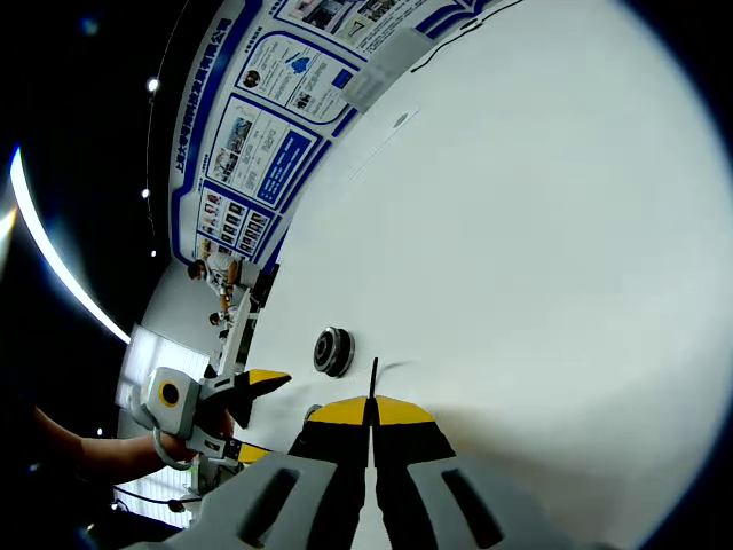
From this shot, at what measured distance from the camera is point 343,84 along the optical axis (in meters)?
1.496

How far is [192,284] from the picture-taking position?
3.694 m

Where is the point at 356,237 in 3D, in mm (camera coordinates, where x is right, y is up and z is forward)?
(-18, 56, 296)

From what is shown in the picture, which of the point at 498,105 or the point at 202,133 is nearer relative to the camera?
the point at 498,105

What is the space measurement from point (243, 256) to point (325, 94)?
9.196ft

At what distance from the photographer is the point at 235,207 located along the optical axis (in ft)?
8.759

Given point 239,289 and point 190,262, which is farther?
point 190,262

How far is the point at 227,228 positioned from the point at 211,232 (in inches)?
13.91

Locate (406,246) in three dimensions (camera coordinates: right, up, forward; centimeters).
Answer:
(2.9, 3.0, 19.7)

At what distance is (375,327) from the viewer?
18.7 centimetres

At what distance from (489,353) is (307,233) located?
53.9cm

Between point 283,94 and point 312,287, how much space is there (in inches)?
83.77

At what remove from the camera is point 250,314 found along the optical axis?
1.979 meters

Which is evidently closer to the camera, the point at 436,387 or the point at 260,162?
the point at 436,387

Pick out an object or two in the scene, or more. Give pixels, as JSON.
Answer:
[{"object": "thin black rubber ring", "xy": [375, 376]}]

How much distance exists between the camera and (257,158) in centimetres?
210.3

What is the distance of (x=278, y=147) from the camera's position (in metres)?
2.011

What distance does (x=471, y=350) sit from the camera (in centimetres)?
11.1
